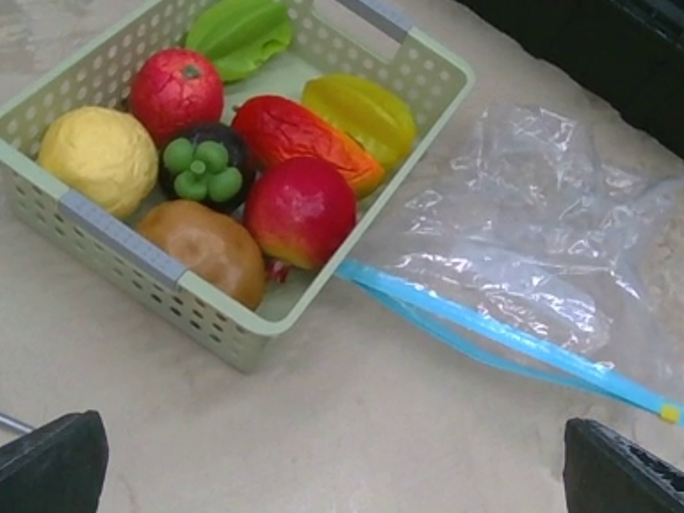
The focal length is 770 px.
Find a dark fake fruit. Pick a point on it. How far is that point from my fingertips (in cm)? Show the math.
Where the fingertips would meet: pixel (331, 430), depth ≈ 14.8 cm
Dark fake fruit: pixel (205, 157), depth ≈ 48.3 cm
Ahead = object depth - fingertip depth = 48.3 - 14.8 = 33.5 cm
Right of the fingertips ≈ -9.6 cm
Down from the fingertips ≈ -11.6 cm
Distance = √(ahead² + right² + down²) = √(33.5² + (-9.6)² + (-11.6)²) = 36.7 cm
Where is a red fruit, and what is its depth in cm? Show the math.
Location: (300, 209)
Opposite edges: (265, 253), (335, 167)
Span in the image = √((335 - 265)² + (253 - 167)²) = 111 px
True span ≈ 7.4 cm
Depth = focal length × true span / span in the image = 770 × 7.4 / 111 = 51.3 cm
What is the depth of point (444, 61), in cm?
58.5
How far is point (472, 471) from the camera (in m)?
0.515
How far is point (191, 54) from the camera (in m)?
0.530
